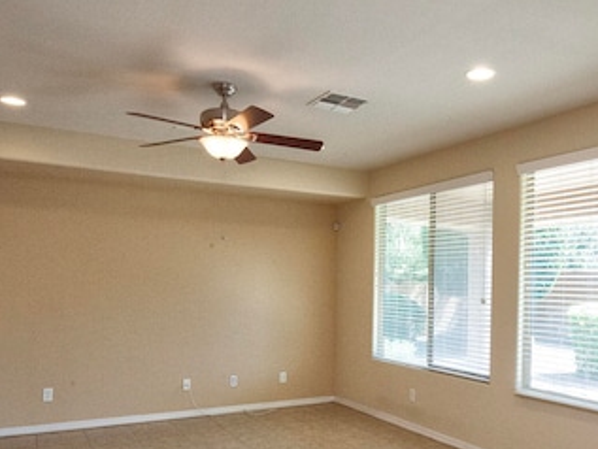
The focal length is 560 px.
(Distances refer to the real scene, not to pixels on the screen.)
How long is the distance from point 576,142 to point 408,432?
312cm

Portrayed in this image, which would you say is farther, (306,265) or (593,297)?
(306,265)

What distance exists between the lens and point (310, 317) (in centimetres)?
675

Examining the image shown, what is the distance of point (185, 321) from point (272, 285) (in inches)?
42.3

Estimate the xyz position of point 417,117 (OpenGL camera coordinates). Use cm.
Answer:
(94, 82, -435)

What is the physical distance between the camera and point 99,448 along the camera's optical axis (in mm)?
4924

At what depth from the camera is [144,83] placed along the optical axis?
3.88 m

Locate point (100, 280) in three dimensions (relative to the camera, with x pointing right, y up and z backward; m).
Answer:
(-1.96, -0.59, -5.82)

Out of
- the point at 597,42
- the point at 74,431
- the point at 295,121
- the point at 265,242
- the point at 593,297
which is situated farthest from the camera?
the point at 265,242

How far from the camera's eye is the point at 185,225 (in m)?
6.21

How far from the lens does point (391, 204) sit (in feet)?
19.8

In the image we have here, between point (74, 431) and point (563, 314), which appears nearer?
point (563, 314)

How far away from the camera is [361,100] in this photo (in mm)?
4018

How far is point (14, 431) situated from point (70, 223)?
202 cm

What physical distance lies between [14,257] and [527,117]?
15.6ft

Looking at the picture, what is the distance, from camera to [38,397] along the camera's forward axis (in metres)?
5.49

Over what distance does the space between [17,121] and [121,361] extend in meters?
2.44

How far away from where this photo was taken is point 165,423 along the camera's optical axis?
227 inches

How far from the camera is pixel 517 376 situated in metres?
4.16

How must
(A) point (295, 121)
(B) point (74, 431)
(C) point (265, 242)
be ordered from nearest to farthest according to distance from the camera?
(A) point (295, 121)
(B) point (74, 431)
(C) point (265, 242)

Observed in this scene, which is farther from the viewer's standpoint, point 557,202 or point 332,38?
point 557,202

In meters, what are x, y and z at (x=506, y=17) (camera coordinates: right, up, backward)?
(1.02, 1.00, -2.72)

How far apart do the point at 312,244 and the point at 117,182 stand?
2.30 metres
